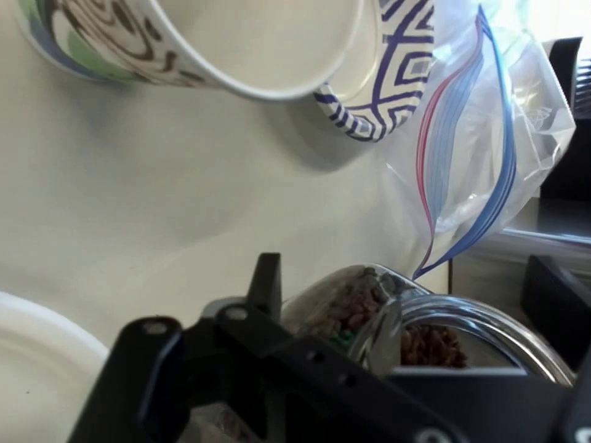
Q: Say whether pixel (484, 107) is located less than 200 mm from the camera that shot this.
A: no
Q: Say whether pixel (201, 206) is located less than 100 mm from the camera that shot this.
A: no
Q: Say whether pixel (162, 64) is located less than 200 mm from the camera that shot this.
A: yes
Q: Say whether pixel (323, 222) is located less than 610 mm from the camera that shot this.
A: yes
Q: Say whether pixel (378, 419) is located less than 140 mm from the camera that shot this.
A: yes
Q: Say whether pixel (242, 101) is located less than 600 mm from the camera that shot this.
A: yes
